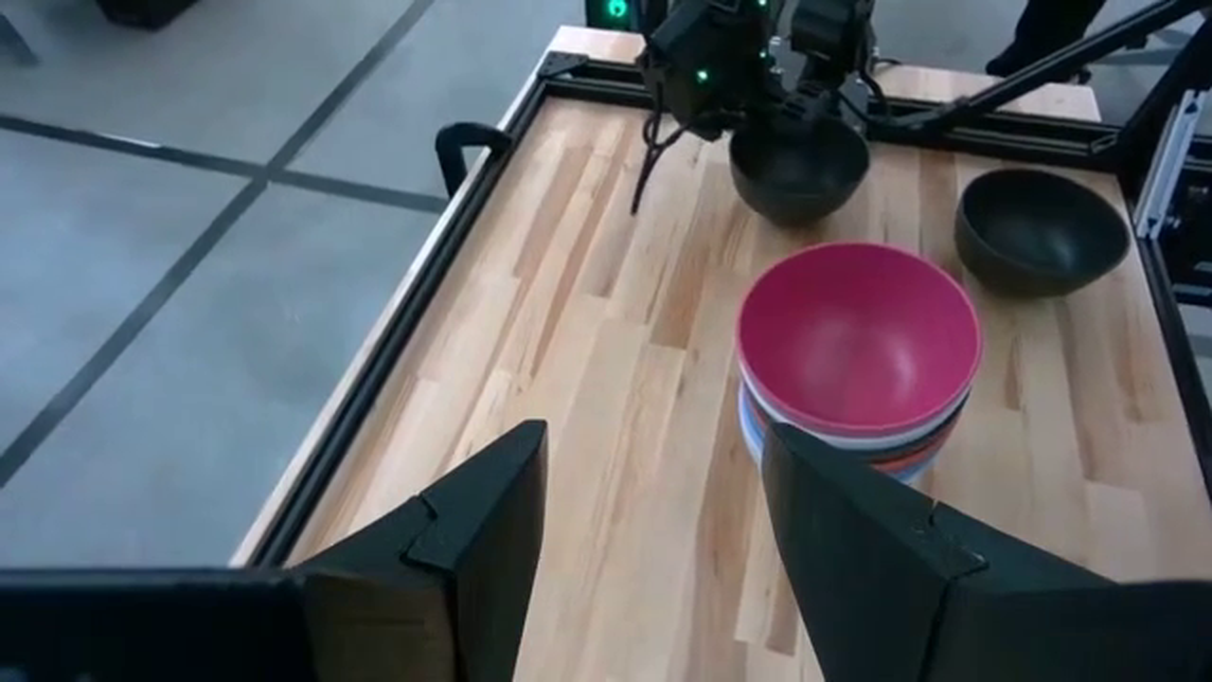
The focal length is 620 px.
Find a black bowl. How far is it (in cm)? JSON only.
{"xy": [1042, 233], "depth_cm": 63.3}
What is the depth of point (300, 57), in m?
2.64
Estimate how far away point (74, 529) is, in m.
1.43
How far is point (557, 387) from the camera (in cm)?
58.9
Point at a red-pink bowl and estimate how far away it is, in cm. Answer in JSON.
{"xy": [856, 328], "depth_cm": 47.2}
